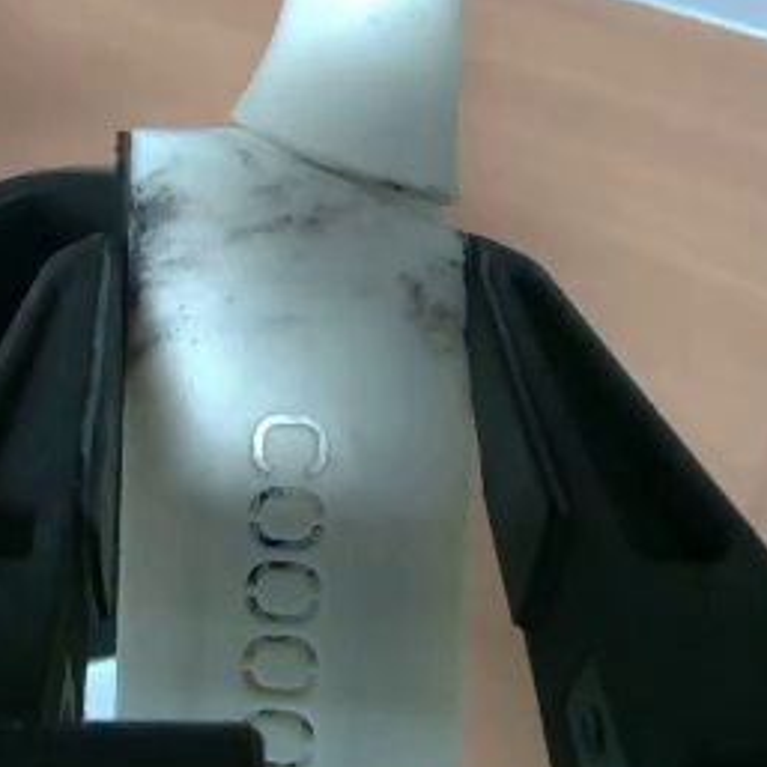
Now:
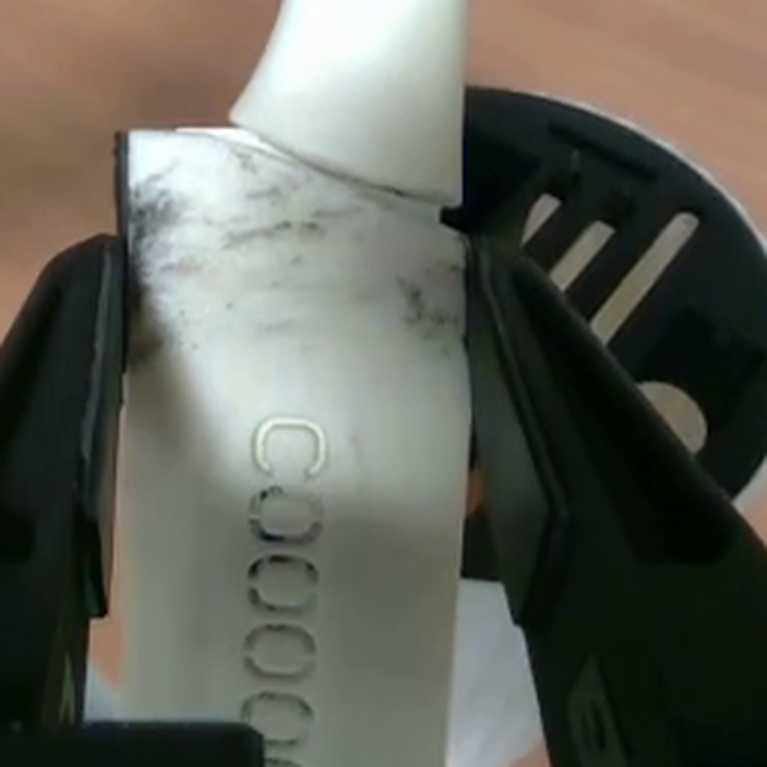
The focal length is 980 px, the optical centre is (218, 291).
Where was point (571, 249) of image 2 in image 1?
hidden
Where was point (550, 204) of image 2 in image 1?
hidden
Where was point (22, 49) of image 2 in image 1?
out of view
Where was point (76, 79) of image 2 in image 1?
out of view
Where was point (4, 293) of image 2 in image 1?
out of view
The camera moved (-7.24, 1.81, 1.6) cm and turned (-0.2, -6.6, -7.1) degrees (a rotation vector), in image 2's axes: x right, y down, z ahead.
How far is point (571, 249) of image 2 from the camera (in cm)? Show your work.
Same point in image 1: hidden, so can't triangulate
Depth by eye ~ 24.2 cm
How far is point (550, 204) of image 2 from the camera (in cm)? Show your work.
Same point in image 1: hidden, so can't triangulate
Depth by eye ~ 25.3 cm
